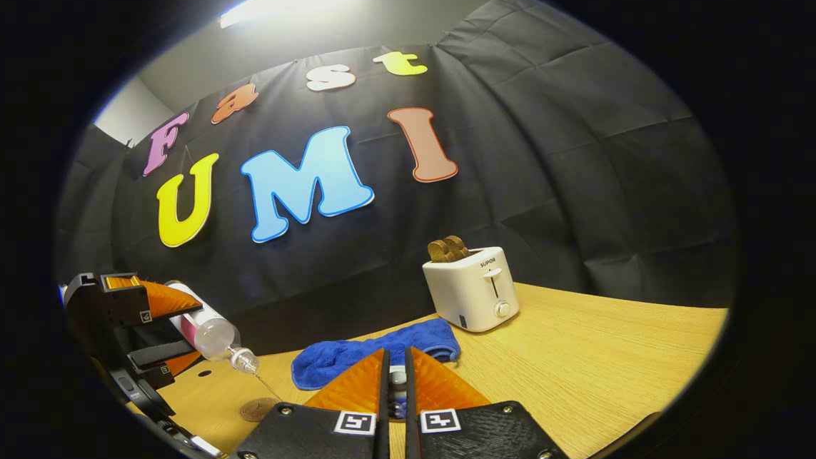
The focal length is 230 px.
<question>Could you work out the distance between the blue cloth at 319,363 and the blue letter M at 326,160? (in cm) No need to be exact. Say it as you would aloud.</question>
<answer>Fifty-eight centimetres.</answer>
